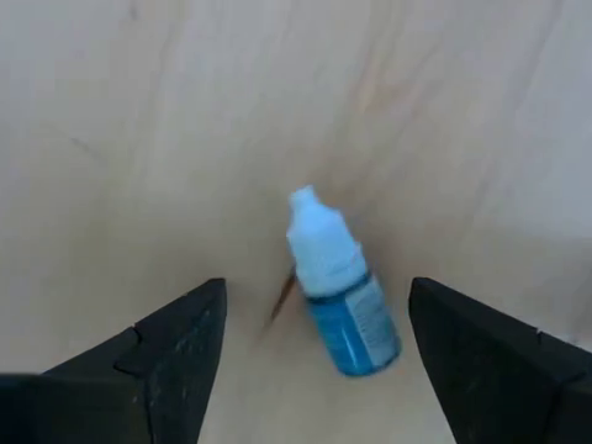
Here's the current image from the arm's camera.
### Point (472,107): less than 0.27 m from camera? Reply YES or NO.
YES

### Checking: how far is the small light-blue food coloring bottle @ (343,300) from my camera right now?
0.098 m

### i need the depth for point (254,163)
0.106 m

